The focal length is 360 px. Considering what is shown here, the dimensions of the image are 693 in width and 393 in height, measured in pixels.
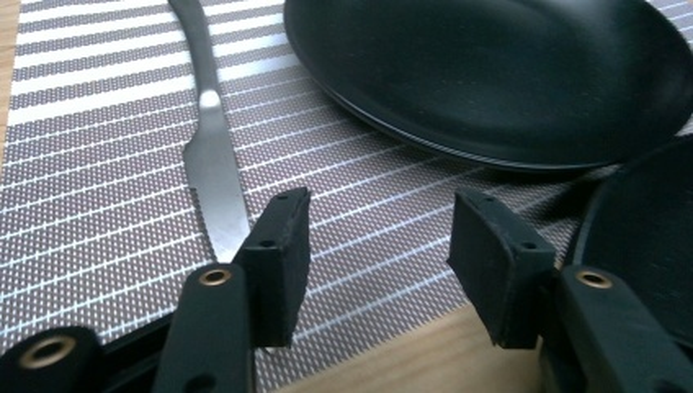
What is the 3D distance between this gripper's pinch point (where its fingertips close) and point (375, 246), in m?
0.030

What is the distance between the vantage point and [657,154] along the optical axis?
0.124 m

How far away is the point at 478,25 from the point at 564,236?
14.3 cm

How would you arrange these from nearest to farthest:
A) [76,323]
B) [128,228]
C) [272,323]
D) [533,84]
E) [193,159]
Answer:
[272,323], [76,323], [128,228], [193,159], [533,84]

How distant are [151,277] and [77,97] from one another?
0.113m

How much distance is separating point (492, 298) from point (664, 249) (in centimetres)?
8.8

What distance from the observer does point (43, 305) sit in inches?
4.67

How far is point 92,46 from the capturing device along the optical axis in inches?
7.85

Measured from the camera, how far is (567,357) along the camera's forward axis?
0.064 meters

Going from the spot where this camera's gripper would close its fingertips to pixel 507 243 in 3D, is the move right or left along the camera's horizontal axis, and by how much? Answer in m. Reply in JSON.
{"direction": "right", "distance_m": 0.023}

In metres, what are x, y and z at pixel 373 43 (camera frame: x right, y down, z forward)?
(0.015, -0.087, 0.200)

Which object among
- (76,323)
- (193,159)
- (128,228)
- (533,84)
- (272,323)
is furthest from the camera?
(533,84)

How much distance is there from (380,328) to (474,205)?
58mm

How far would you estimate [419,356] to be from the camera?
0.118 meters

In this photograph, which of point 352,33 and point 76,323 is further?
point 352,33

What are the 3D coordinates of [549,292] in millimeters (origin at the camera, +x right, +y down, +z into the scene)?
(41, 19, 71)

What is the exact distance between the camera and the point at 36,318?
4.58 inches

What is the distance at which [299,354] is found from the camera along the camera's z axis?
115 mm

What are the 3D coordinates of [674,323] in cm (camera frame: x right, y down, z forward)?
(8.6, 3.3, 9.3)

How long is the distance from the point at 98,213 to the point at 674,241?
21.4 cm

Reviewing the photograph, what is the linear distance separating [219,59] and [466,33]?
0.147 meters

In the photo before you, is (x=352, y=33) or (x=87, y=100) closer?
(x=87, y=100)

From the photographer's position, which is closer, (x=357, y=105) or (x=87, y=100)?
(x=357, y=105)

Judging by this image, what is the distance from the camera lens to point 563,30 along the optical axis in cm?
22.0

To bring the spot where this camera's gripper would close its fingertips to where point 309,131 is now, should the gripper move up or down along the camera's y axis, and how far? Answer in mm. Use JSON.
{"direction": "up", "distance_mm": 38}

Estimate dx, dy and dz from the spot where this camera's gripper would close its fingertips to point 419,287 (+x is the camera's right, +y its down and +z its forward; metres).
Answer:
(0.016, 0.027, 0.019)

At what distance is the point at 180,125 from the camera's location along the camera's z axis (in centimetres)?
16.9
